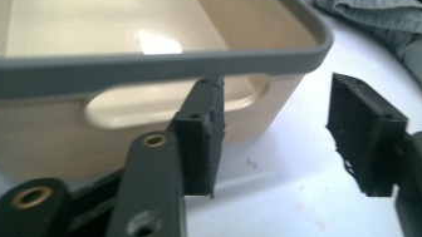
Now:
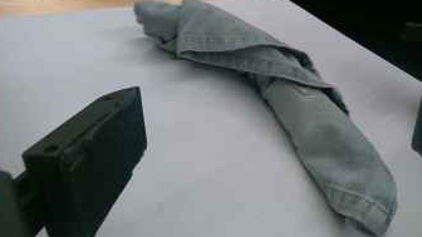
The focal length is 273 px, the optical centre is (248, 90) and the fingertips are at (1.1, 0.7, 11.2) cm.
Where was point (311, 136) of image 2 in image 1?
out of view
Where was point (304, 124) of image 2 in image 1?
out of view
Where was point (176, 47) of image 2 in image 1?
[333, 0]
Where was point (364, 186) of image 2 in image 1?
out of view
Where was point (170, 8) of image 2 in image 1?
out of view
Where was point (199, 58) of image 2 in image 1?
[348, 13]
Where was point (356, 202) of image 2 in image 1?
out of view
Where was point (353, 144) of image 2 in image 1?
out of view
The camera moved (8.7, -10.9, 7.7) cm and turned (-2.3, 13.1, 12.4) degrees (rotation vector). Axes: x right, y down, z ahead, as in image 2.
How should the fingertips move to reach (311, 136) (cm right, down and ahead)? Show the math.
Match in image 1: out of view, so can't triangulate
Estimated depth ≈ 27.6 cm
Right of the camera = (x - centre x) * depth / focal length = (311 - 248) * 27.6 / 273 = 6.4 cm
Down from the camera = (y - centre y) * depth / focal length = (136 - 90) * 27.6 / 273 = 4.7 cm
Offset = (right, down, depth) - fingertips = (6.4, 4.7, 27.6) - (1.1, 0.7, 11.2) = (5.3, 4.0, 16.4) cm
Between the fingers? no
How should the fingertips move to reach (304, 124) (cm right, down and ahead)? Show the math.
Match in image 1: out of view, so can't triangulate
Estimated depth ≈ 28.2 cm
Right of the camera = (x - centre x) * depth / focal length = (304 - 248) * 28.2 / 273 = 5.8 cm
Down from the camera = (y - centre y) * depth / focal length = (124 - 90) * 28.2 / 273 = 3.5 cm
Offset = (right, down, depth) - fingertips = (5.8, 3.5, 28.2) - (1.1, 0.7, 11.2) = (4.7, 2.8, 17.0) cm
Between the fingers? no
